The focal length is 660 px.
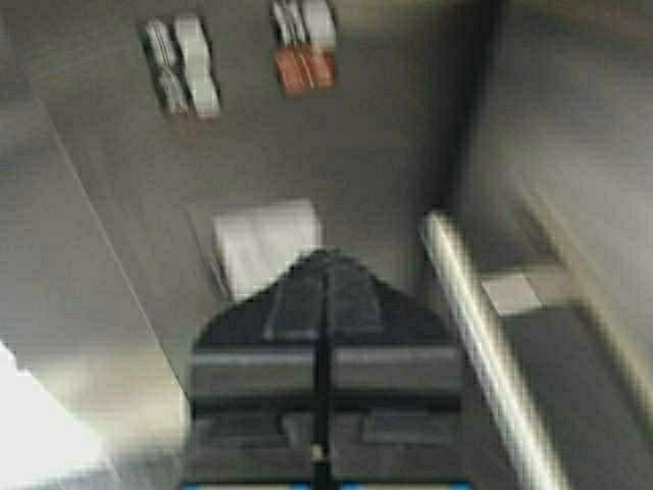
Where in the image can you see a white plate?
(260, 244)

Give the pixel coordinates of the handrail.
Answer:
(480, 327)

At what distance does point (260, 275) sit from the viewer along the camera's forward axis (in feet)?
2.333

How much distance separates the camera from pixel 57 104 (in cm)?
45.8
